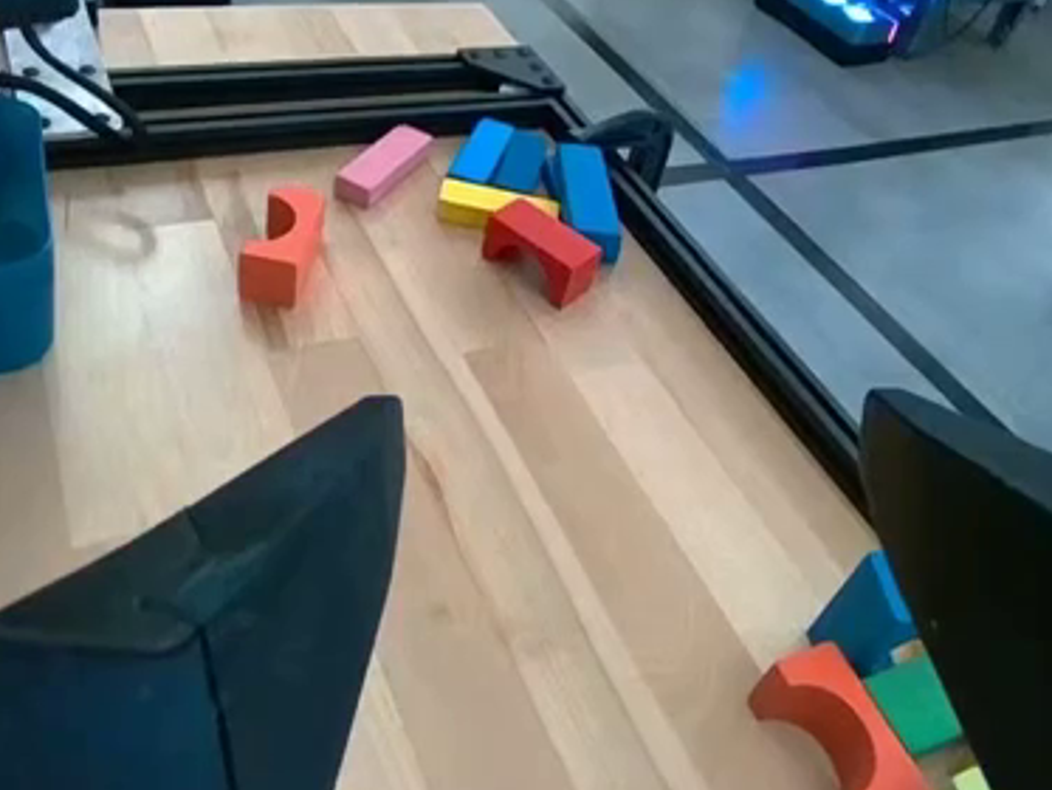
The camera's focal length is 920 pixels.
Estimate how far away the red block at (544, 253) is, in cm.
51.8
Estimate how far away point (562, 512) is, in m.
0.41
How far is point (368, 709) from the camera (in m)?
0.32
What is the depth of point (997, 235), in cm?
236.3
